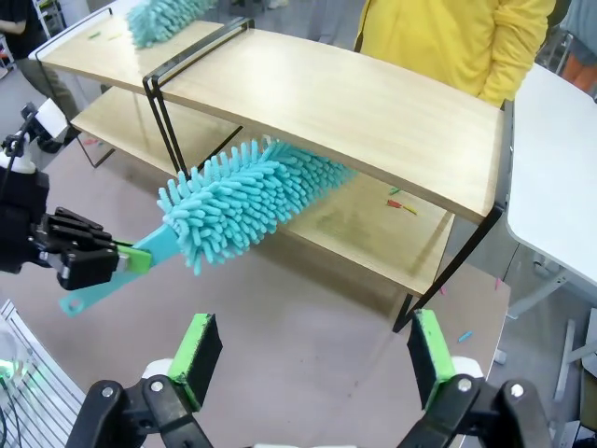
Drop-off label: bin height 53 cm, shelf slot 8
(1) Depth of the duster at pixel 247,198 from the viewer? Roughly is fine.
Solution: Around 14 inches.
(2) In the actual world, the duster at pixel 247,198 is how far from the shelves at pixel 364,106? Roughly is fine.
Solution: Around 6 inches.
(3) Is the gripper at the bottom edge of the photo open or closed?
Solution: It is open.
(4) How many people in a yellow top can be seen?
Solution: There is one person in a yellow top.
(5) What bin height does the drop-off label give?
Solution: 53 cm
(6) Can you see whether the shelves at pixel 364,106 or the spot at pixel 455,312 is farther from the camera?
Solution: The spot at pixel 455,312.
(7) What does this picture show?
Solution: A robot gripper holds a fluffy teal duster beside low wooden shelves with black metal frames, while people stand in the background.
